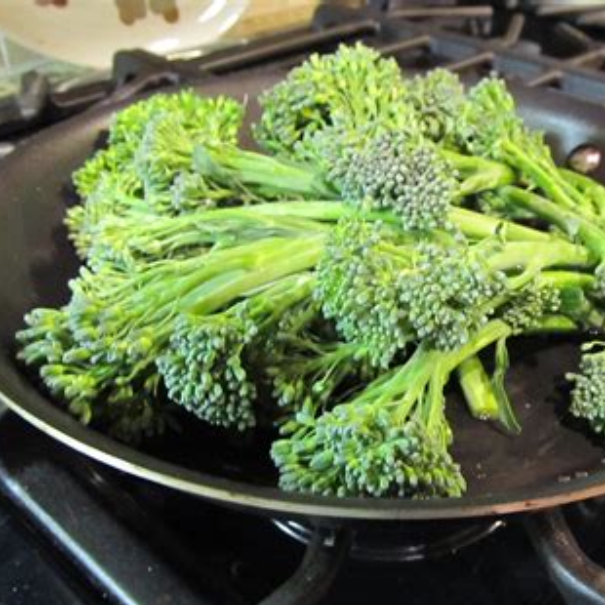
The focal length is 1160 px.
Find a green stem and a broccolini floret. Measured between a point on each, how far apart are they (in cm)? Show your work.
Green stem: pixel (252, 278), depth ≈ 35.8 cm
Broccolini floret: pixel (147, 324), depth ≈ 34.6 cm
Gap in the image plane ≈ 3.3 cm
Depth gap = 35.8 - 34.6 = 1.2 cm
Straight-line distance = √(gap in the image plane² + depth gap²) = √(3.3² + 1.2²) = 3.5 cm
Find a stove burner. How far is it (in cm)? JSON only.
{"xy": [403, 539], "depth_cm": 34.2}
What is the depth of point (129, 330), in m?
0.342
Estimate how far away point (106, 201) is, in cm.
40.0
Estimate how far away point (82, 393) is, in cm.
32.7
